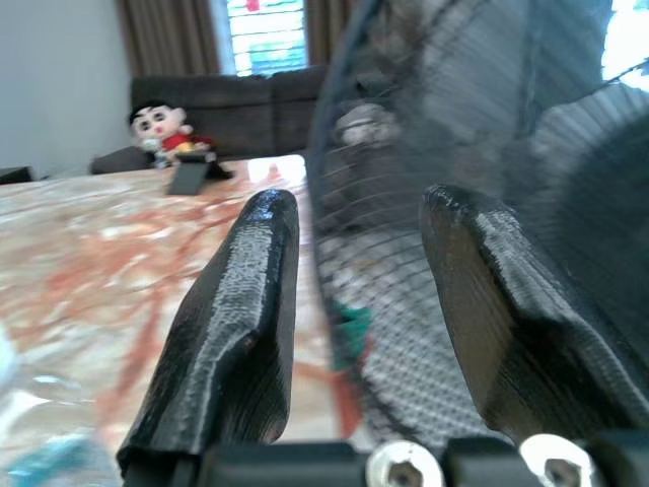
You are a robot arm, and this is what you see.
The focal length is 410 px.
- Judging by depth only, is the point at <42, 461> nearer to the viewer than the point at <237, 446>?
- No
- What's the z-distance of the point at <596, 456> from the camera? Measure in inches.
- Approx. 2.1 inches
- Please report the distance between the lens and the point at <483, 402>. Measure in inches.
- Approx. 2.8 inches
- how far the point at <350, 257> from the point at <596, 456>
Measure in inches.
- Approx. 5.3 inches
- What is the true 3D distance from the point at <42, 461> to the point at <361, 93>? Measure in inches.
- Approx. 10.3 inches
